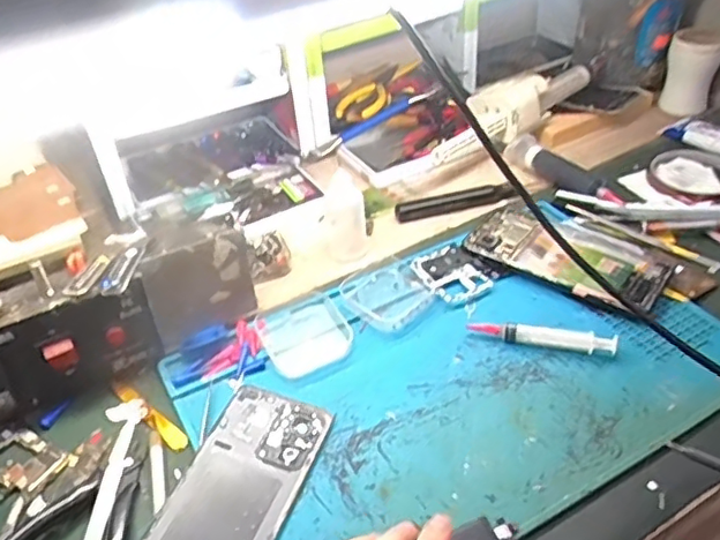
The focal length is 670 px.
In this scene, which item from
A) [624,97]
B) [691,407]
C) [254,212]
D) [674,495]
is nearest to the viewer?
[674,495]

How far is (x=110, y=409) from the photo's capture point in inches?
18.75

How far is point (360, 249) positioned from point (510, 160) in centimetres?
22.0

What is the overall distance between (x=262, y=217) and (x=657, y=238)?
36.3 cm

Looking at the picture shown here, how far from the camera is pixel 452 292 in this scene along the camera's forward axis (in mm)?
540

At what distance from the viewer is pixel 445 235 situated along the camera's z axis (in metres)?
0.603

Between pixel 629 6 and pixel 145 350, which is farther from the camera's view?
pixel 629 6

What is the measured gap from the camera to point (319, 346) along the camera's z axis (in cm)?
50.6

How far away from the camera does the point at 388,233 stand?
24.71 inches

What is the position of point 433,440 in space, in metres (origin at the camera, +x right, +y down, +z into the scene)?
(0.048, 0.111, 0.435)

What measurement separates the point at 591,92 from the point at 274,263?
421 millimetres

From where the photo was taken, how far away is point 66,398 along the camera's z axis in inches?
18.83

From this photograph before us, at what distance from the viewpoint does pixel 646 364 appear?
47.1 centimetres

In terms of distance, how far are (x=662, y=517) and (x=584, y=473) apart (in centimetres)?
4.8

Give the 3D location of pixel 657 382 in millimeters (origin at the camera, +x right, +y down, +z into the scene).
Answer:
(203, 77, 456)

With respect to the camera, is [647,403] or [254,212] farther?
[254,212]

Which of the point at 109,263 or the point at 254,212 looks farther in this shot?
the point at 254,212

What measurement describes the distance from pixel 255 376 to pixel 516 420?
185 millimetres

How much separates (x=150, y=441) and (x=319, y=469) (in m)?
0.116

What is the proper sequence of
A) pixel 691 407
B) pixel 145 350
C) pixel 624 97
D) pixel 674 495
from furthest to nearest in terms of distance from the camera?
1. pixel 624 97
2. pixel 145 350
3. pixel 691 407
4. pixel 674 495

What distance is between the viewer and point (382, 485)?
0.414 m

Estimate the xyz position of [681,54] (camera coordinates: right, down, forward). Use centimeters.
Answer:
(34.4, -23.0, 71.4)

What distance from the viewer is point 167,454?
0.441 meters
